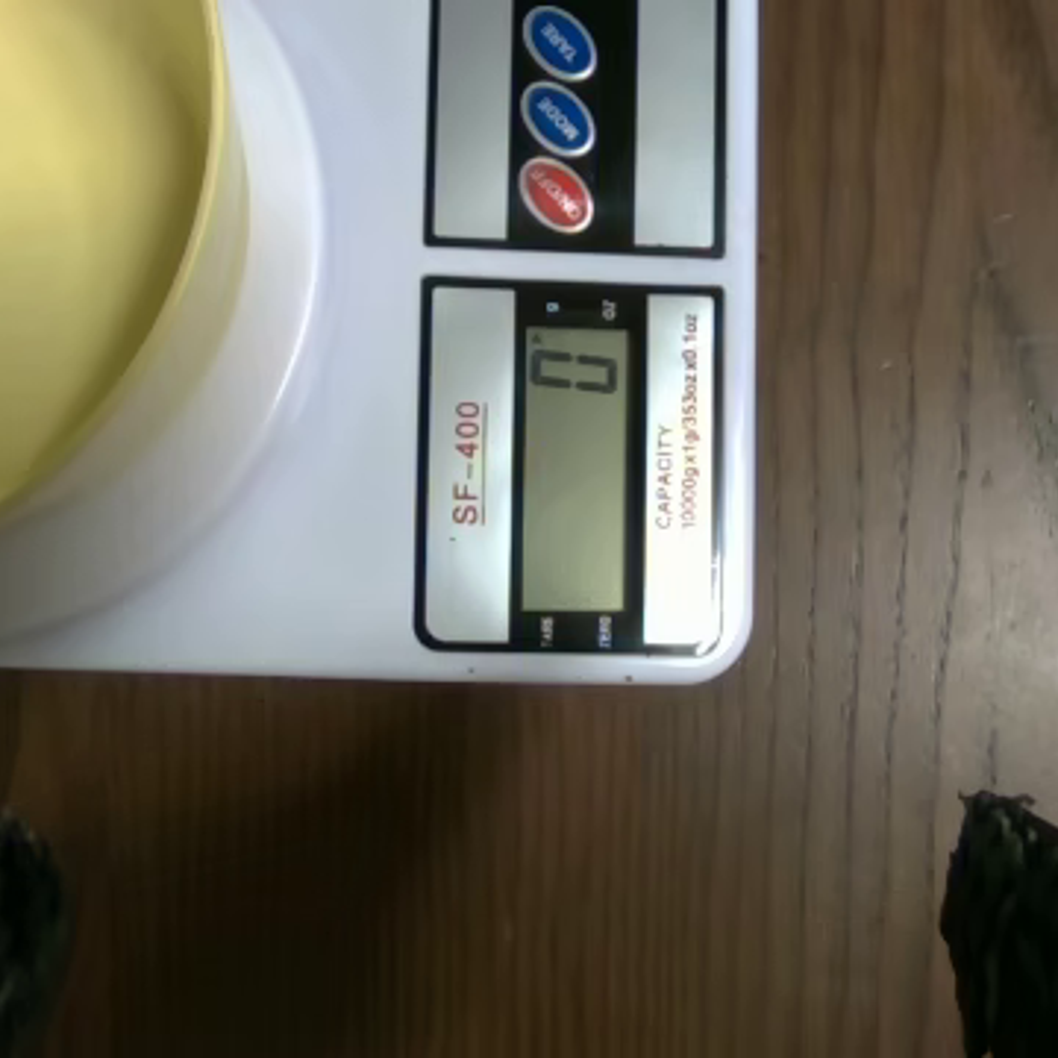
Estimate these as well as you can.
Prompt: Quick one: is the display under 0.044 m wide? Return a boolean.
Response: true

Prompt: The length of the display is what? Round it.
Response: about 0.05 m

Prompt: Find the depth of the display. Round it.
Response: about 0.18 m

